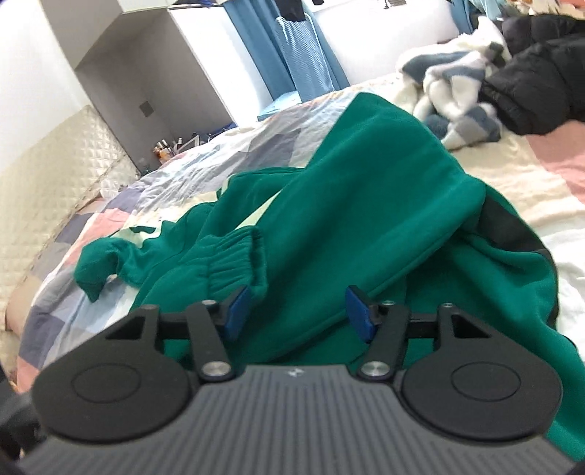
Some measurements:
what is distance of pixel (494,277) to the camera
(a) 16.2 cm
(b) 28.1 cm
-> (a) 16.2 cm
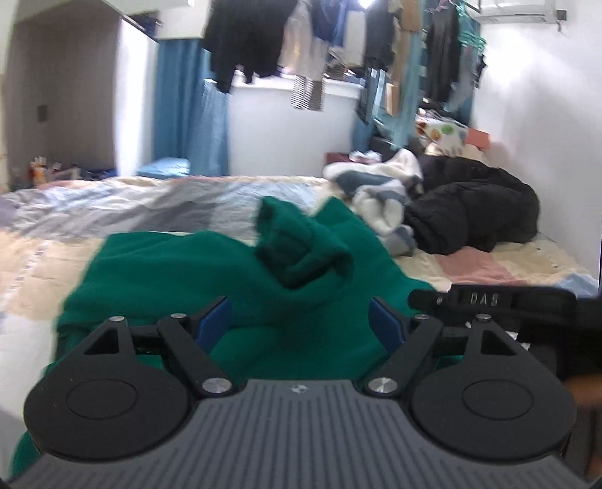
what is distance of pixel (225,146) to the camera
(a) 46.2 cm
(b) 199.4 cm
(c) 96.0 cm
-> (b) 199.4 cm
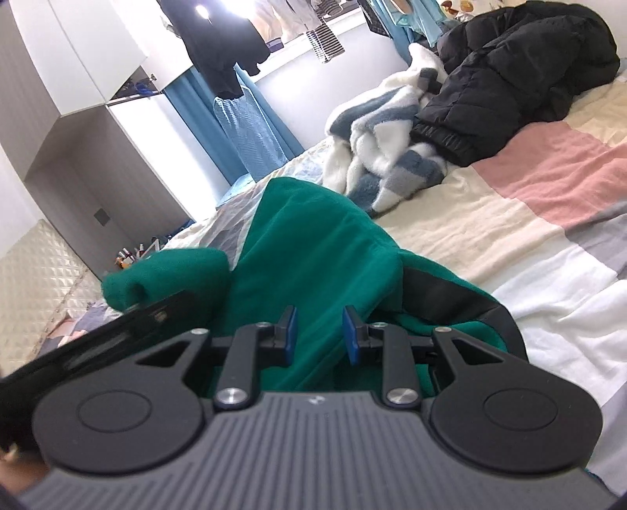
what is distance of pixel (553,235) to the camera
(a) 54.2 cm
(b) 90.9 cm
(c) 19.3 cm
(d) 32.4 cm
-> (c) 19.3 cm
